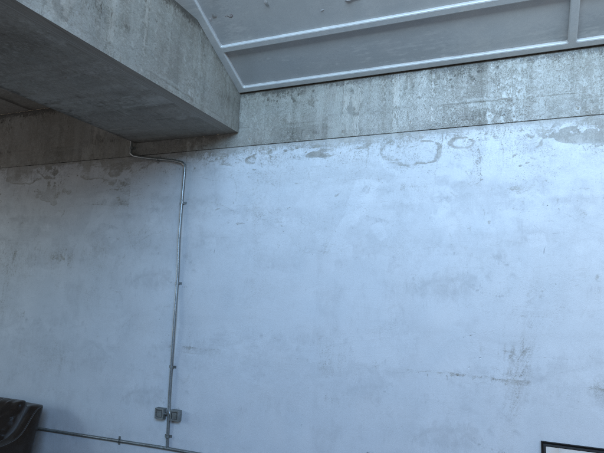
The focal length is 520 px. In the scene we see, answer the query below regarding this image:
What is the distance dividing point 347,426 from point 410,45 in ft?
9.13

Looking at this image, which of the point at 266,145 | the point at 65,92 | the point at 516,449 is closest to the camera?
the point at 516,449

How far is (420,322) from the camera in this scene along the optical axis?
12.1ft

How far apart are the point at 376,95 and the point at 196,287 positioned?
7.05 feet

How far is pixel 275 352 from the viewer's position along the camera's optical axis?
13.3 feet

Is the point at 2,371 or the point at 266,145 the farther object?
the point at 2,371

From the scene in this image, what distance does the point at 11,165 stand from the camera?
549 centimetres

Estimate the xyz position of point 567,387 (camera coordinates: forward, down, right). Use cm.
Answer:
(328, 101, 166)

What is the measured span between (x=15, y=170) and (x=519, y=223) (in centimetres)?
490

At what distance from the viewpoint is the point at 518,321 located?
135 inches

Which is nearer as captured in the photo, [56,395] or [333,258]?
[333,258]

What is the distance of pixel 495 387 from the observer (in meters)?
3.43

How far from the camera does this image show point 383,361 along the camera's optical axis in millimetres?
3736

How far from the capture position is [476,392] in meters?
3.47

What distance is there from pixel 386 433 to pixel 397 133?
2167mm

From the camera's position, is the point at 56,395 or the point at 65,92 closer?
the point at 65,92

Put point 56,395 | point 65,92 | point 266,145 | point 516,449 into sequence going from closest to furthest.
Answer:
point 516,449 < point 65,92 < point 266,145 < point 56,395

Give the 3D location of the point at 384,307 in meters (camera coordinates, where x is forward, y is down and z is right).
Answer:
(3.79, 0.59, 0.60)

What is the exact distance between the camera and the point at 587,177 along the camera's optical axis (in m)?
3.39

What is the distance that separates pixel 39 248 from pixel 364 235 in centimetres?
333

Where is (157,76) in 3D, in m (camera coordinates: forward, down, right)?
(3.47, -0.99, -0.96)

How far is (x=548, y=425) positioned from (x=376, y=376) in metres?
1.13

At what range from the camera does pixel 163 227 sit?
464 cm
